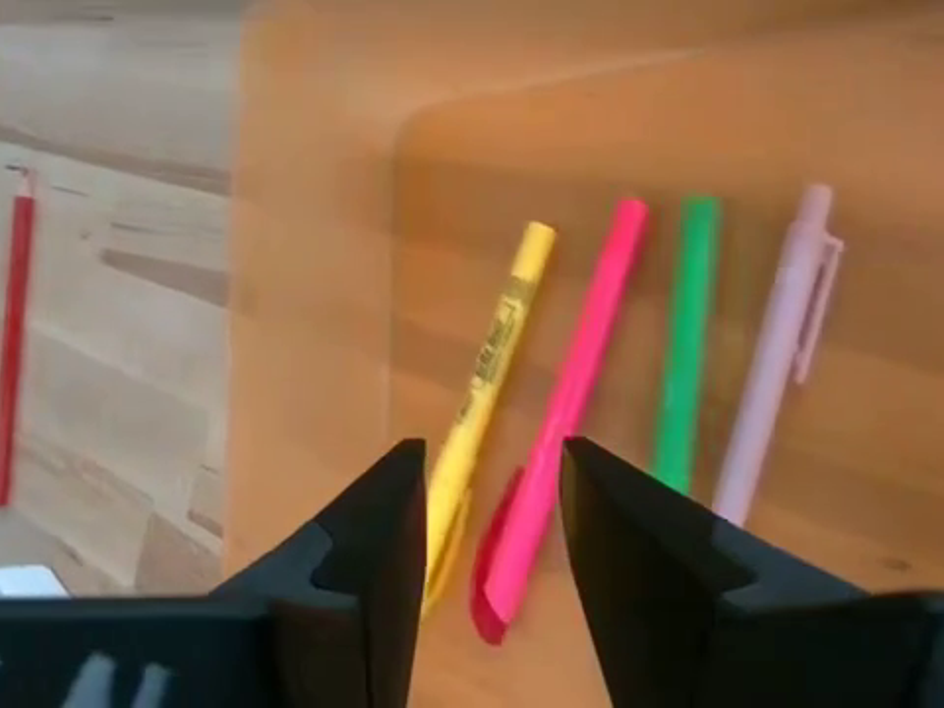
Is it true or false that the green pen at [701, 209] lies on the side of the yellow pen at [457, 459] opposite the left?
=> true
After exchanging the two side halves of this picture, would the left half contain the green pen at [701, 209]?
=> yes
